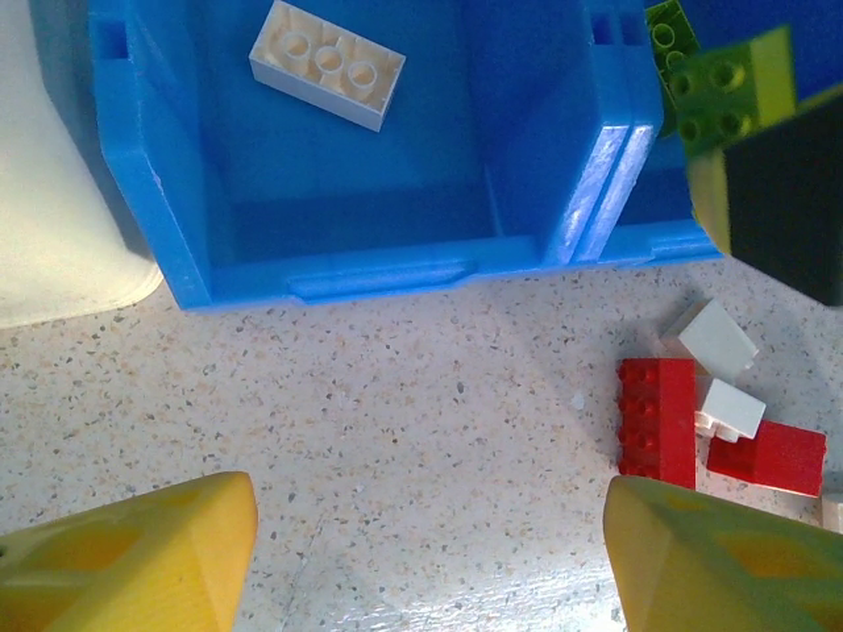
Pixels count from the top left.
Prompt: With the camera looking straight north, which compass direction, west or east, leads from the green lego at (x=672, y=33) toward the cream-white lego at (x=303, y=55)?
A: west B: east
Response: A

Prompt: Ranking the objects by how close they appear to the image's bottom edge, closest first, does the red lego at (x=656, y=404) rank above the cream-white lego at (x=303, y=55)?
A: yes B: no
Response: A

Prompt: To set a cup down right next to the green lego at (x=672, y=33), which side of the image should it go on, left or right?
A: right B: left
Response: A

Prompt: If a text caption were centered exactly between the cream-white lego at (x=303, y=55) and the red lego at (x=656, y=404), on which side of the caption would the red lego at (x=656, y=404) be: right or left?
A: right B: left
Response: A

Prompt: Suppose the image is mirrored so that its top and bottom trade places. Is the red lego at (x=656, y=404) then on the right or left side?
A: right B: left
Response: A

